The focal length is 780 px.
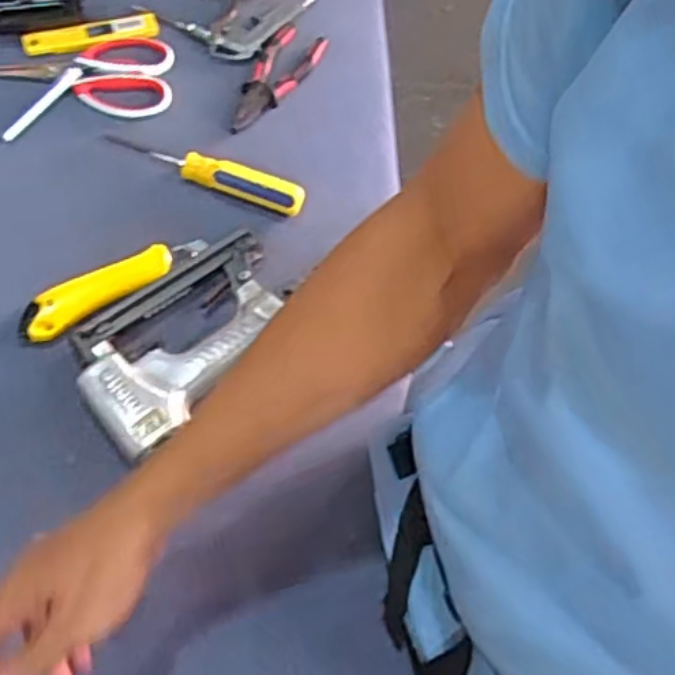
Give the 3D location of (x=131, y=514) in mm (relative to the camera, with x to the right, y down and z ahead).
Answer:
(-116, 99, 439)

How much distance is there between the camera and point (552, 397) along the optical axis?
0.344 meters

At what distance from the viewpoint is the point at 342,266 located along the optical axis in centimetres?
43.5

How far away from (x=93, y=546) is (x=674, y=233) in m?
0.335

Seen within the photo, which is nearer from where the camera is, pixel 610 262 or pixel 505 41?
pixel 610 262

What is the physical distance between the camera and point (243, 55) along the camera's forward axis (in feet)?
2.507

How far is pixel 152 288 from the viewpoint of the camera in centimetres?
62.9

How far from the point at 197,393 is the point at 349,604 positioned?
0.186 meters

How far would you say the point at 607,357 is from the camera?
30.1 cm

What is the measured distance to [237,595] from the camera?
56.8 cm

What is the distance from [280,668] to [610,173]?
43.0 cm

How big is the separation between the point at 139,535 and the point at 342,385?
14.0 centimetres

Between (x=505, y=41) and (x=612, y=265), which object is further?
(x=505, y=41)

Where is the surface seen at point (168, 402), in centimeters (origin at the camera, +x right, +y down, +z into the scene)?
(-12.8, 4.9, 58.5)

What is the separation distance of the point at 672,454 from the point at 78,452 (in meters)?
0.423

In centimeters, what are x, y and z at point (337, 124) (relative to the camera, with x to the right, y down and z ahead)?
(0.0, -20.4, 73.2)

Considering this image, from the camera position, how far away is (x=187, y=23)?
0.767m

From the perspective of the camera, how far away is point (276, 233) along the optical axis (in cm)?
70.0

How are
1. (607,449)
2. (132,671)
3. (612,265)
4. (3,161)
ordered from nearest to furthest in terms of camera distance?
1. (612,265)
2. (607,449)
3. (132,671)
4. (3,161)

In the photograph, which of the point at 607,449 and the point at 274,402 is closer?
the point at 607,449

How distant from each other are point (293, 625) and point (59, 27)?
589mm

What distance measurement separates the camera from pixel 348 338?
0.440 meters

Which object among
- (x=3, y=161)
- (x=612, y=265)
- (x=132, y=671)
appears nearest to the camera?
(x=612, y=265)
